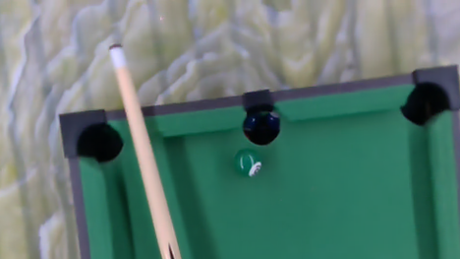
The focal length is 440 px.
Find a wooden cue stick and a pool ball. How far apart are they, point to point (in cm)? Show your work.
Wooden cue stick: at (148, 178), depth ≈ 37.3 cm
Pool ball: at (249, 164), depth ≈ 39.3 cm
Offset in the image plane ≈ 8.5 cm
Depth offset = 39.3 - 37.3 = 2.0 cm
Straight-line distance = √(offset in the image plane² + depth offset²) = √(8.5² + 2.0²) = 8.7 cm
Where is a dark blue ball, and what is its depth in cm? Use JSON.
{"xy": [261, 124], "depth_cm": 39.9}
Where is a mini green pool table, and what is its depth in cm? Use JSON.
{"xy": [347, 216], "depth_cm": 40.7}
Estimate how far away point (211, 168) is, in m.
0.403
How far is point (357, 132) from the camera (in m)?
0.401
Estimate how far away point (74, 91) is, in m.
0.454
